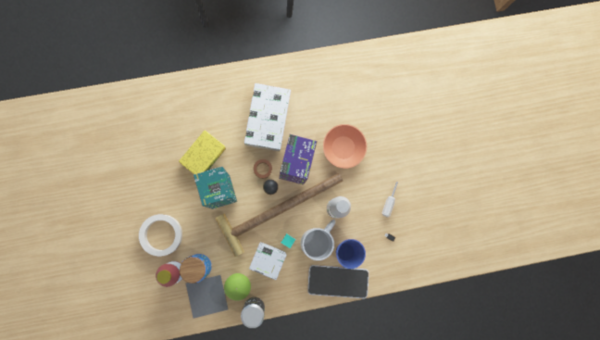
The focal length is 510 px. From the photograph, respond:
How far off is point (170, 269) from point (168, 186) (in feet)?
0.754

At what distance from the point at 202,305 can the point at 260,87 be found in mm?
571

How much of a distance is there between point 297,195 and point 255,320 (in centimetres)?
32.7

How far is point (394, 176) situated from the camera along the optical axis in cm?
133.6

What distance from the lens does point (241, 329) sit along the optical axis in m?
2.163

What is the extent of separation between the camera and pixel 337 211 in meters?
1.210

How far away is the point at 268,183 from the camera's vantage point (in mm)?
1277

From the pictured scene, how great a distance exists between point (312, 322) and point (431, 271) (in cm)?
99.9

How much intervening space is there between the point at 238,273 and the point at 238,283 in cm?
3.2

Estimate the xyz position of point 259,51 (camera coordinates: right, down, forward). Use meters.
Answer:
(-0.182, -0.535, 2.304)

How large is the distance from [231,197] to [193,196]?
0.740 ft

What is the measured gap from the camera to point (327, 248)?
1.301 meters

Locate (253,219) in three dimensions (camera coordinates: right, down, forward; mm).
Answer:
(-119, 124, 1280)

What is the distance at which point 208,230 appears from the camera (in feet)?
4.242

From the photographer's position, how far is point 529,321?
2237mm

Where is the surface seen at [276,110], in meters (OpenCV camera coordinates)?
(-0.061, -0.151, 1.301)

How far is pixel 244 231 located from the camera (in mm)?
1276

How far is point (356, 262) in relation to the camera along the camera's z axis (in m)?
1.243
